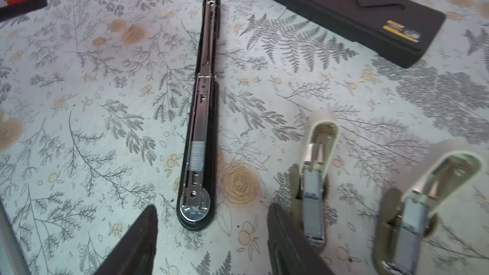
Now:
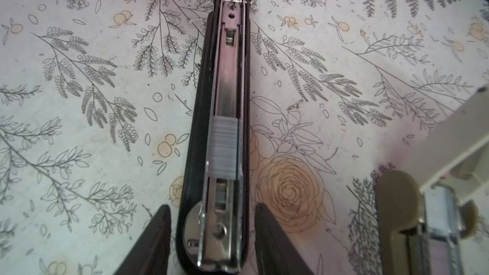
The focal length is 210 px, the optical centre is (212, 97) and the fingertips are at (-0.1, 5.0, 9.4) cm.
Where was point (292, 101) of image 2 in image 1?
[244, 130]
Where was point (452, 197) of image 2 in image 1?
[319, 175]
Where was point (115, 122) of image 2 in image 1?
[144, 150]
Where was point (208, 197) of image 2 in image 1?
[187, 180]
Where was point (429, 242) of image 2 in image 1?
[306, 200]
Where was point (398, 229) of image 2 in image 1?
[294, 196]
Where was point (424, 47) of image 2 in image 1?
[330, 88]
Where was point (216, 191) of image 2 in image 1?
[192, 177]
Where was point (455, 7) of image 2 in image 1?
[354, 59]
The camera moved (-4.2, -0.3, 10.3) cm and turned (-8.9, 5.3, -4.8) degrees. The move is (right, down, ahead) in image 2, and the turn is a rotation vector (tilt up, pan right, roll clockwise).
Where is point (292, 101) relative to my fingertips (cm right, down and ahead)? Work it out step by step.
In image 1: (244, 130)
Lens distortion: small
Without the rotation = (244, 130) rotated by (8.9, -5.3, 4.8) degrees = (223, 99)
Disparity in x = 223 - 292 = -69 px
Pixels from centre = 223 - 212 = 11 px
Depth = (focal length * move right - pixels from centre * move ahead) / disparity = (210 * (-4.2) - 11 * 10.3) / (-69) = (-882 - 113.3) / (-69) = -995.3 / (-69) = 14.4 cm
Right of the camera = (x - centre x) * depth / focal length = (292 - 212) * 14.4 / 210 = 5.5 cm
Down from the camera = (y - centre y) * depth / focal length = (101 - 97) * 14.4 / 210 = 0.3 cm
From the fingertips = (right, down, depth) - fingertips = (5.5, 0.3, 14.4) - (-0.1, 5.0, 9.4) = (5.6, -4.7, 5.0) cm
Is that point where the fingertips would close? no
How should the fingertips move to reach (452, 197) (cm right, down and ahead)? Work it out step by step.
In image 1: (319, 175)
Lens distortion: small
Without the rotation = (319, 175) rotated by (8.9, -5.3, 4.8) degrees = (287, 144)
Disparity in x = 287 - 452 = -165 px
Pixels from centre = 287 - 212 = 75 px
Depth = (focal length * move right - pixels from centre * move ahead) / disparity = (210 * (-4.2) - 75 * 10.3) / (-165) = (-882 - 772.5) / (-165) = -1654.5 / (-165) = 10.0 cm
Right of the camera ~ 11.5 cm
Down from the camera ~ 4.5 cm
From the fingertips = (right, down, depth) - fingertips = (11.5, 4.5, 10.0) - (-0.1, 5.0, 9.4) = (11.6, -0.5, 0.6) cm
Is that point where the fingertips would close? no
